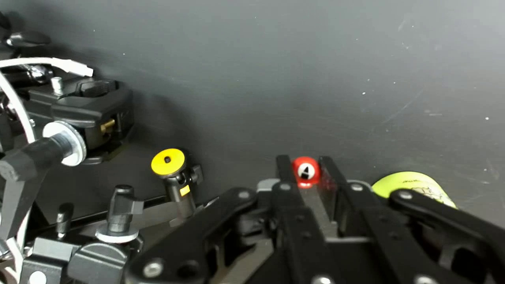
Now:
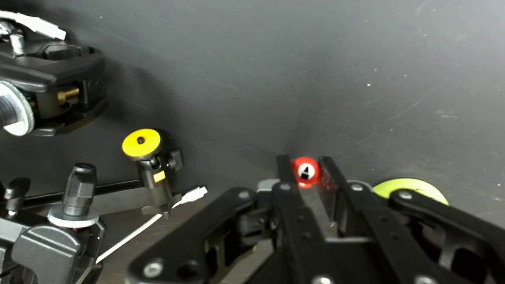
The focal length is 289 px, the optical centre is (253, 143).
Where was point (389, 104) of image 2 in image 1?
[383, 108]
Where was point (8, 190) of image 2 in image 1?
[59, 214]
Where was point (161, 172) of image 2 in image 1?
[187, 186]
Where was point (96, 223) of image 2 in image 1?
[136, 237]
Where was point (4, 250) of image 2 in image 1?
[60, 268]
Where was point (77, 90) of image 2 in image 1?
[113, 121]
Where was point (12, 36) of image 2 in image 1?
[52, 79]
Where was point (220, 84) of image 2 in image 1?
[233, 103]
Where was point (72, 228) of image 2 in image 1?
[118, 244]
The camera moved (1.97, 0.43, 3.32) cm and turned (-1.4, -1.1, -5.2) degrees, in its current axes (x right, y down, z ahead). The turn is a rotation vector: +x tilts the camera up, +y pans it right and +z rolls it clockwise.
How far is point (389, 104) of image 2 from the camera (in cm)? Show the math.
In image 1: (383, 108)
Lens distortion: small
Corrected for the turn = (383, 108) rotated by (1.4, 1.1, 5.2) degrees = (393, 113)
Shift in y = 113 − 104 = 9 px, too small to triangulate
Estimated depth ≈ 24.9 cm
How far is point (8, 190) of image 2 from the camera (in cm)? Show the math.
In image 1: (59, 214)
Lens distortion: small
Corrected for the turn = (59, 214) rotated by (1.4, 1.1, 5.2) degrees = (63, 188)
Shift in x = 63 − 8 = 55 px
Pixels from centre = 63 − 253 = -190 px
Depth = (focal length × move right − pixels from centre × move ahead) / shift = (289 × 1.97 − (-190) × 3.32) / 55 = (569.33 − (-630.8)) / 55 = 1200.13 / 55 = 21.8 cm
